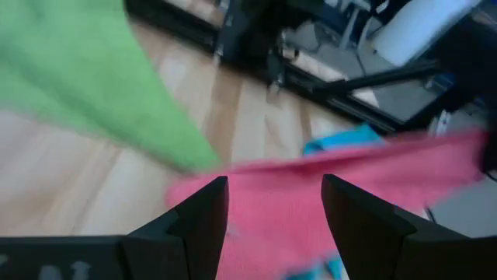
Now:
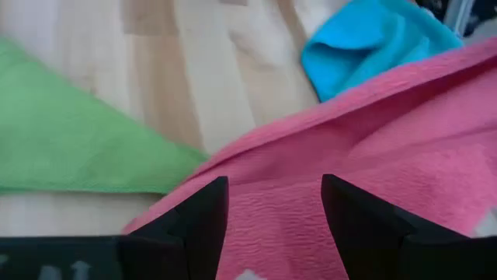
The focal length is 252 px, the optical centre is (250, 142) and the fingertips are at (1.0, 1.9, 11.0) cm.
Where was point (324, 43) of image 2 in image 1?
[320, 147]
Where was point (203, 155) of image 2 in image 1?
[227, 162]
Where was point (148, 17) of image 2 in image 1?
[224, 97]
